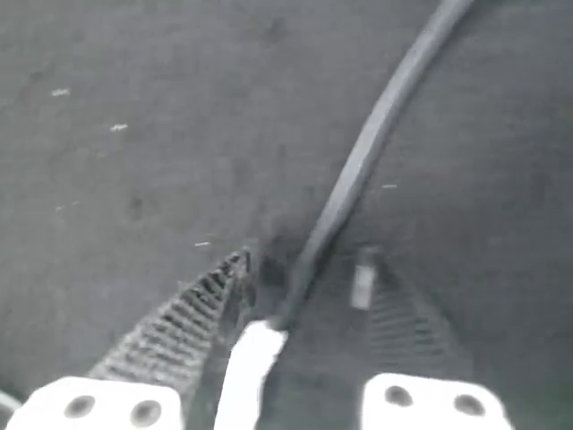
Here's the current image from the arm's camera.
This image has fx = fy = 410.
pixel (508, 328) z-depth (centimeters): 11.5
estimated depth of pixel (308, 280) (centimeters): 12.3
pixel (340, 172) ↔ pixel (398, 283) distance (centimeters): 3.5
